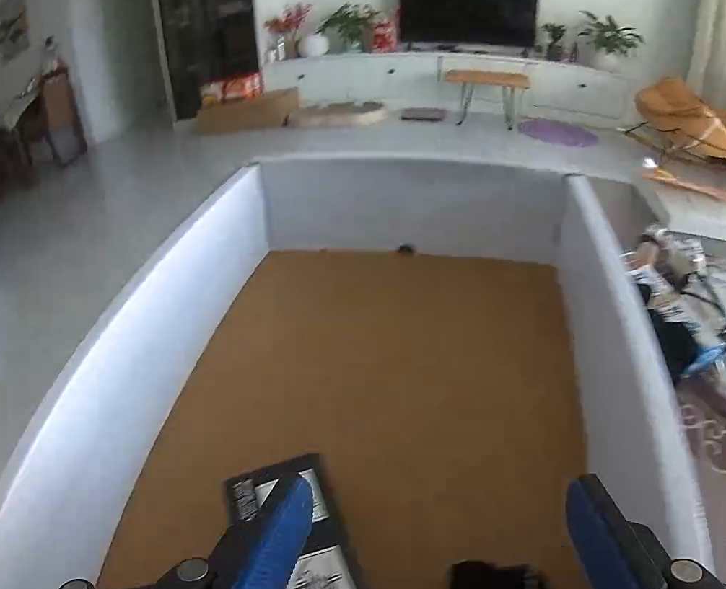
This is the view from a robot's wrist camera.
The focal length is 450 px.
Which is more close to camera, the surface at (102, 186) or the surface at (607, 517)?
Answer: The surface at (607, 517)
What distance separates the surface at (720, 133) from the surface at (416, 91)? Round it.
Answer: 1.9 m
Report the depth value at the surface at (555, 233). Round it.
Answer: 0.4 m
